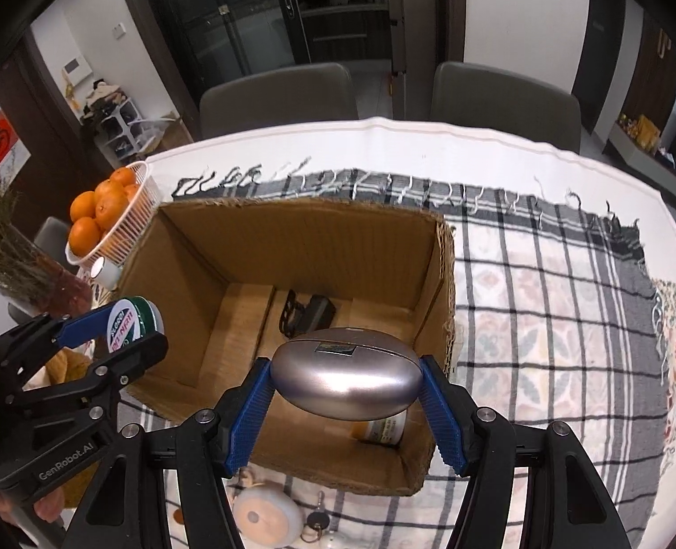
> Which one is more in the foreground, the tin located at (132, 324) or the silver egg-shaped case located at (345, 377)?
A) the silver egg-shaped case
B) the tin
A) the silver egg-shaped case
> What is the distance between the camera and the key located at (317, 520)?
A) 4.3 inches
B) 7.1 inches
B) 7.1 inches
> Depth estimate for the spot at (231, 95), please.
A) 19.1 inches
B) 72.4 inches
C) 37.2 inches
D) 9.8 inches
A) 19.1 inches
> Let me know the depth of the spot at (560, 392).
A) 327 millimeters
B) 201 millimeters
B) 201 millimeters
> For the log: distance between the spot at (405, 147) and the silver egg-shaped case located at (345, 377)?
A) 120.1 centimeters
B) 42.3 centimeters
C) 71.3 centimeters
B) 42.3 centimeters
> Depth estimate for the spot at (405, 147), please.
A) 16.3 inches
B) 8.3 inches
A) 16.3 inches
